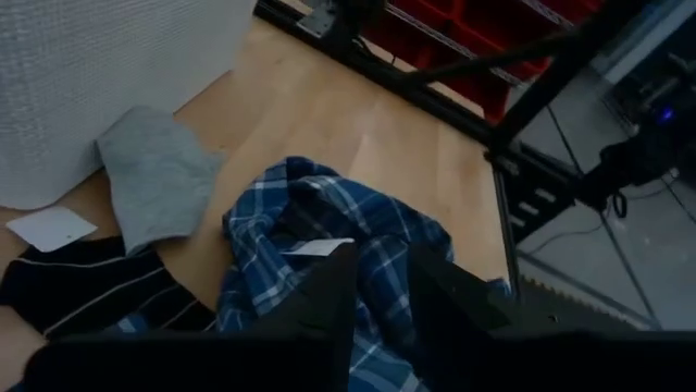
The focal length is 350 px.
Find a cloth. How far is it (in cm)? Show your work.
Position in the image: (160, 167)
Edges: (110, 187), (217, 156)
Size in the image = sqrt((217 - 110)**2 + (187 - 156)**2) = 111 px
True size ~ 9.5 cm
Distance from the camera = focal length * true size / size in the image = 350 * 9.5 / 111 = 30.0 cm
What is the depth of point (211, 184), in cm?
32.1
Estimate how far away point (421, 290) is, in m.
0.089
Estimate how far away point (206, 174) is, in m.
0.320
